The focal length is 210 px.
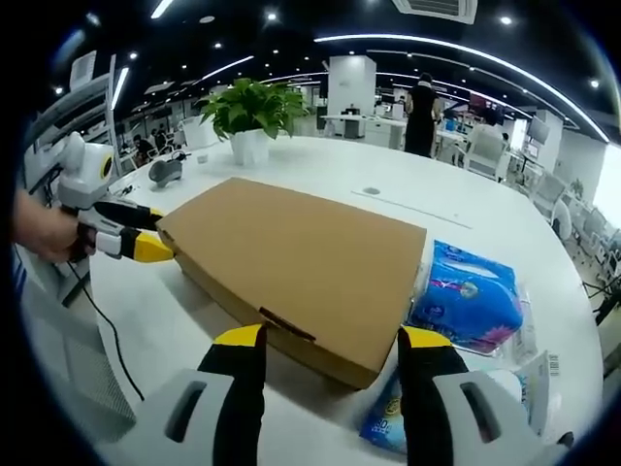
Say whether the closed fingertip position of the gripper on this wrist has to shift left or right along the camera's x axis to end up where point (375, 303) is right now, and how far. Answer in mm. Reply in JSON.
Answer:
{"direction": "right", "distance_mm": 18}

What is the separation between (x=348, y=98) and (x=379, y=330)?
567.2 cm

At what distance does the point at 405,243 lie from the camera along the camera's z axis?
0.17 meters

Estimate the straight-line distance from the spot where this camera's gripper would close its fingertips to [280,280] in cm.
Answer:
5.0

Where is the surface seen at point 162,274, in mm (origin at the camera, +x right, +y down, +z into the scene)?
(-259, 58, 242)

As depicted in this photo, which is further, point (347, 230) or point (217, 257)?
point (347, 230)

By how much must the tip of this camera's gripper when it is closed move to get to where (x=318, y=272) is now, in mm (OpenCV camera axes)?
(-17, -31, 12)

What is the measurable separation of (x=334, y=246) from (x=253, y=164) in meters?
0.61

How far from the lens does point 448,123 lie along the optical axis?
3.73 meters

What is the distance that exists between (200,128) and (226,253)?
4.262 feet

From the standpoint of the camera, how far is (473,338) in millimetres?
164

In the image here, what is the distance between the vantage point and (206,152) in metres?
0.92

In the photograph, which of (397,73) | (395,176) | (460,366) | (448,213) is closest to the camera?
(460,366)

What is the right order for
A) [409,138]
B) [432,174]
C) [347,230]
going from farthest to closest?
[409,138]
[432,174]
[347,230]

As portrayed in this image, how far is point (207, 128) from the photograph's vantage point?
99.7 cm

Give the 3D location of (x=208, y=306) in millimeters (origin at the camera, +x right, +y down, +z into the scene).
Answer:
(-146, 85, 211)

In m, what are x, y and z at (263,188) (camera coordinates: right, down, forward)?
(-0.081, -0.062, 0.248)

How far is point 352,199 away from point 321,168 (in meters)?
0.22

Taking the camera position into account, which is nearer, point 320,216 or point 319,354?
point 319,354

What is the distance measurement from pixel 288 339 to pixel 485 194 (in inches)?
29.42

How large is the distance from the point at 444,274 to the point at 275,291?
16.5 centimetres

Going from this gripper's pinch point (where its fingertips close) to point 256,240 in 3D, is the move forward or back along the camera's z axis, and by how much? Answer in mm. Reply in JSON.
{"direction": "forward", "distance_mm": 39}

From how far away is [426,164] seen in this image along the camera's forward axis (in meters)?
0.74

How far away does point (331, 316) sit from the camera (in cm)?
11.1

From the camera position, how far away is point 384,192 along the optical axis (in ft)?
1.55

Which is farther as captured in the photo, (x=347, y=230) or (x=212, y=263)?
(x=347, y=230)

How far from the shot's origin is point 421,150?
7.458 feet
